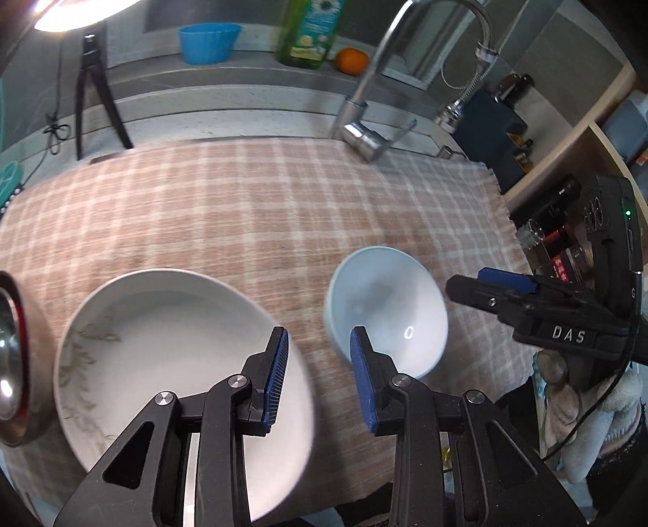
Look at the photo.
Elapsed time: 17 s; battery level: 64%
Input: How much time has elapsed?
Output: 17 seconds have elapsed.
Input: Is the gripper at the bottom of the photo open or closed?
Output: The gripper is open, with a clear gap between its two blue-tipped fingers.
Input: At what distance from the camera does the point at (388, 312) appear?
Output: Somewhere near 8.4 inches.
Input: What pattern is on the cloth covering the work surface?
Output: The cloth has a checked pattern in pinkish-brown and off-white.
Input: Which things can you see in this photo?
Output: I can see a large white dish, a small white bowl, a metal bowl, a checked cloth, a faucet, a blue cup-like container, a green bottle, an orange, a lamp, black robot grippers and a gloved hand.
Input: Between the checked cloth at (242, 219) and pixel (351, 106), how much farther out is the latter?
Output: Depth difference is 2.2 inches.
